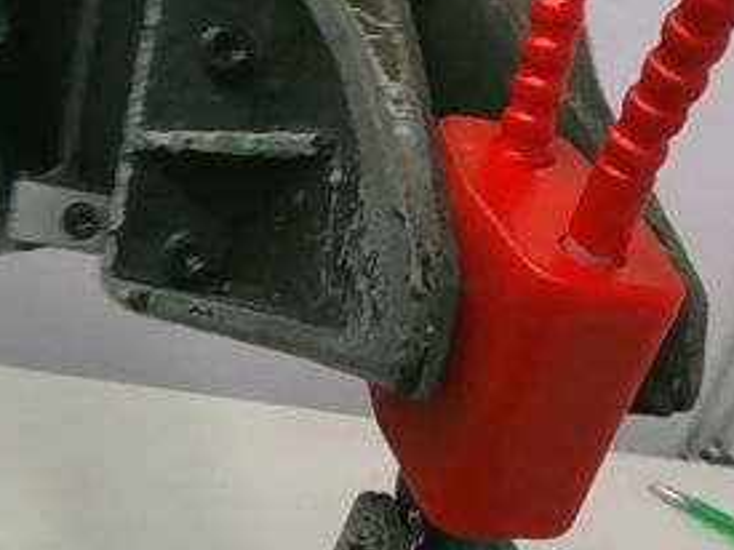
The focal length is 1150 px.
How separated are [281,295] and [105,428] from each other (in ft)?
1.810

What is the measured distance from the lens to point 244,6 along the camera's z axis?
0.489 feet

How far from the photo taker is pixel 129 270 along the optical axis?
153 millimetres

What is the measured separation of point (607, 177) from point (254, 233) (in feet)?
0.183

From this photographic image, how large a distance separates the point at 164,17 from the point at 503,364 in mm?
79

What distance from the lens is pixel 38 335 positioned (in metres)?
0.794

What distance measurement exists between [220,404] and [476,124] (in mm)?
619

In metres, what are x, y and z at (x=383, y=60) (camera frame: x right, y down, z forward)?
(0.002, -0.021, 0.114)

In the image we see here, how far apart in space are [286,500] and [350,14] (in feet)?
1.782

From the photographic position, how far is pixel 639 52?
2.740 ft

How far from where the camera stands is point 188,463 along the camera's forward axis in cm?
64.5

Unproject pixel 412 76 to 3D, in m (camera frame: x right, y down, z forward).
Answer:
(0.005, -0.019, 0.113)

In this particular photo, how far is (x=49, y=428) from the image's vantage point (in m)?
0.642

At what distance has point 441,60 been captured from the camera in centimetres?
14.2

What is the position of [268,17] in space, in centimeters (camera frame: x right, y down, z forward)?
(-1.2, -3.1, 14.4)

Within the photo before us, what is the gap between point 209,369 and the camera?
0.833 metres

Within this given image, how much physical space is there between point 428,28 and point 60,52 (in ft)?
0.480

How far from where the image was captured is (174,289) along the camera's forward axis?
0.148 metres
